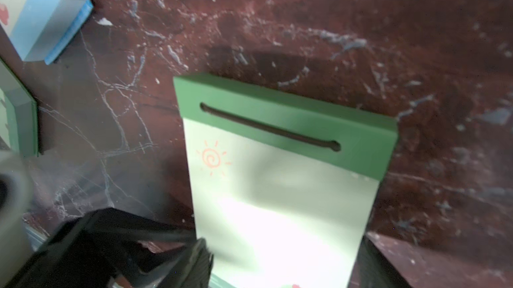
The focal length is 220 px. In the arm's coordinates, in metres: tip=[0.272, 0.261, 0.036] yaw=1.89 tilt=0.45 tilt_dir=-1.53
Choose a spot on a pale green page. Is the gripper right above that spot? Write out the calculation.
Pale green page: pixel (283, 207)
Going straight down, the gripper lands at: (291, 232)
Error right in the image ≈ -0.004 m
Error up in the image ≈ 0.012 m
Image right, in the arm's axes = (cos(yaw), sin(yaw)) = (cos(1.89), sin(1.89)) = (-0.314, 0.949)
Image up, in the arm's axes = (-sin(yaw), cos(yaw)) = (-0.949, -0.314)
Move = error right × image right + error up × image up = -0.004 × (-0.314, 0.949) + 0.012 × (-0.949, -0.314) = (-0.010, -0.008) m
Target = tip + move = (0.272, 0.261) + (-0.010, -0.008) = (0.262, 0.253) m
Distance to move = √((-0.010)² + (-0.008)²) = 0.013 m
Lined up (within 0.02 m)? 0.013 < 0.02, so yes
